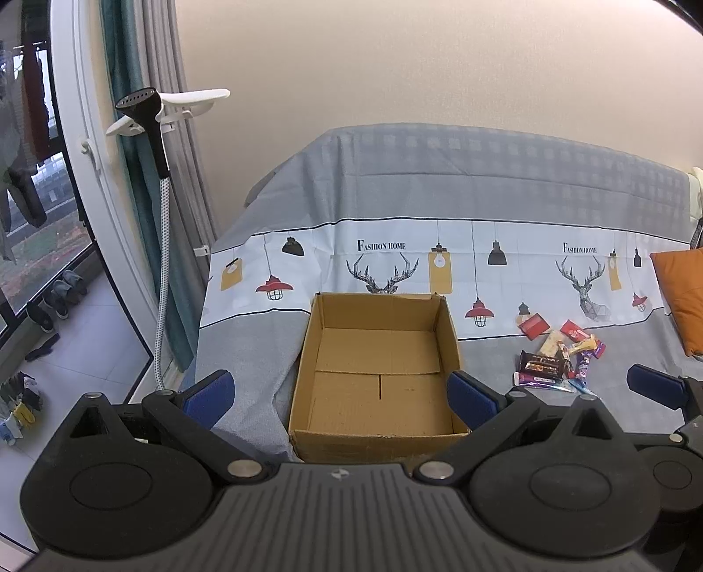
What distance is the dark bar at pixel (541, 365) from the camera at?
The dark bar at pixel (541, 365) sits about 25.5 inches away.
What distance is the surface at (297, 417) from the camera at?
The surface at (297, 417) sits about 20.0 inches away.
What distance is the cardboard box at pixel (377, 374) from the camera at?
The cardboard box at pixel (377, 374) sits about 26.4 inches away.
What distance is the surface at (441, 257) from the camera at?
The surface at (441, 257) sits about 33.0 inches away.
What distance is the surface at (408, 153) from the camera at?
The surface at (408, 153) sits about 32.6 inches away.
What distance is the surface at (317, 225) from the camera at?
The surface at (317, 225) sits about 34.3 inches away.
